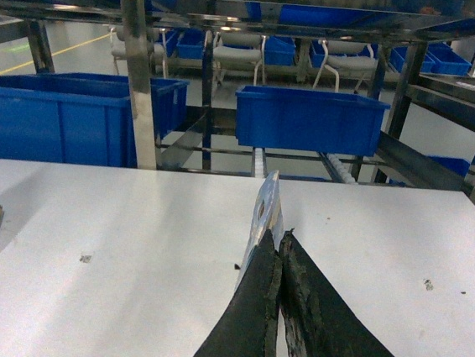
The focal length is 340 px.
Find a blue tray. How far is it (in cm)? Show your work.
Pixel: (277, 118)
Edge pixels: (236, 114), (380, 126)
Apparent size = √((380 - 236)² + (126 - 114)²) = 144 px
Real size ≈ 44.9 cm
Depth = focal length · real size / apparent size = 340 · 44.9 / 144 = 106.0 cm
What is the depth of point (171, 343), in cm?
36.2
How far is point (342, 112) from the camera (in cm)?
103.2
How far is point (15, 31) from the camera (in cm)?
120.0
